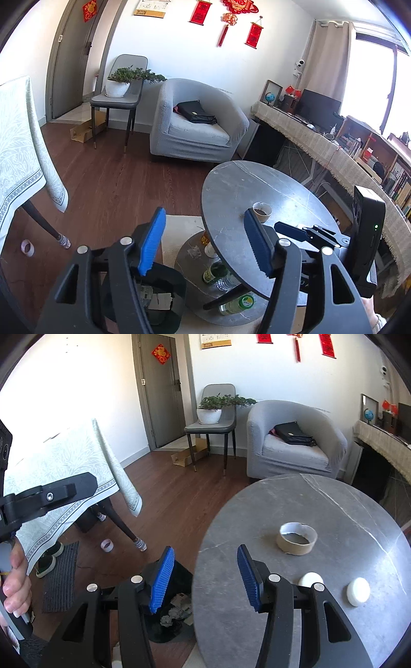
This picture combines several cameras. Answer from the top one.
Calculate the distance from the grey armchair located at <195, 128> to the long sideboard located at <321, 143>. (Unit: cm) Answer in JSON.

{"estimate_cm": 94.5}

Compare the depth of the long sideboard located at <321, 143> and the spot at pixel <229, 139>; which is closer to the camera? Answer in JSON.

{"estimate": "long sideboard located at <321, 143>"}

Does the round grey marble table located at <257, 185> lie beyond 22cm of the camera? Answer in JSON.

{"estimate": true}

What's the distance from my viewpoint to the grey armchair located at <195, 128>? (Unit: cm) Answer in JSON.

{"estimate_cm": 111.6}

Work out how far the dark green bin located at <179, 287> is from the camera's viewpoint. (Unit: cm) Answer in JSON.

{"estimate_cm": 38.9}

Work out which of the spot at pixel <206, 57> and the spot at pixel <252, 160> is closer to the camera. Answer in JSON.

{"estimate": "spot at pixel <206, 57>"}

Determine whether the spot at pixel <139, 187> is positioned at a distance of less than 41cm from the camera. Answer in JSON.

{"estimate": false}

